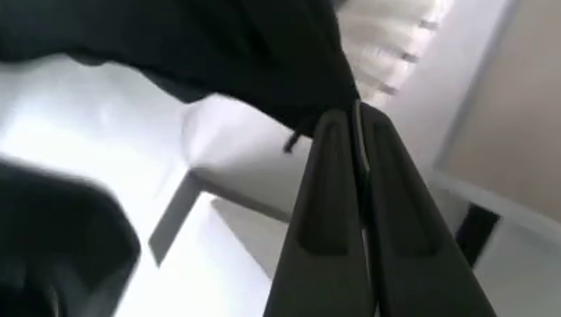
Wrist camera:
Prompt: Camera distance of point [58, 314], in inches?
Response: approx. 9.0 inches

Prompt: Camera distance of point [225, 298], in inches?
Response: approx. 23.2 inches

Prompt: Camera distance of point [455, 191], in inches?
Response: approx. 40.0 inches

Prompt: Camera distance of point [105, 298], in inches?
Response: approx. 9.9 inches

